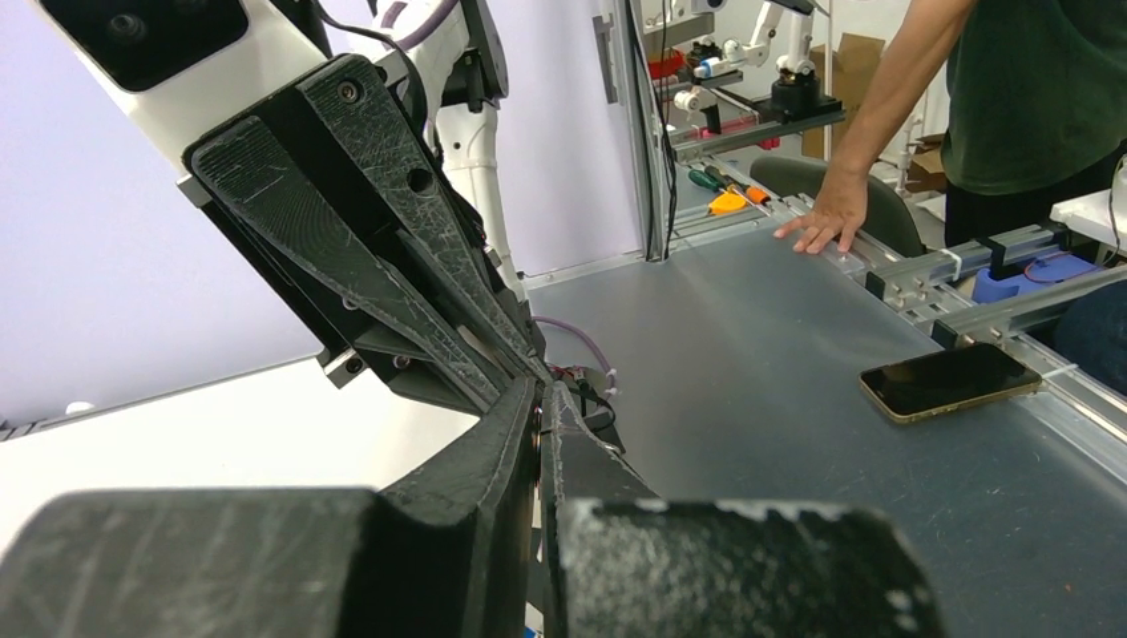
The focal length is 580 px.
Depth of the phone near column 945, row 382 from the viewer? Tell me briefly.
The phone near column 945, row 382 sits about 56.6 cm away.
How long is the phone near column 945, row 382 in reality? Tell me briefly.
Looks like 15.1 cm.
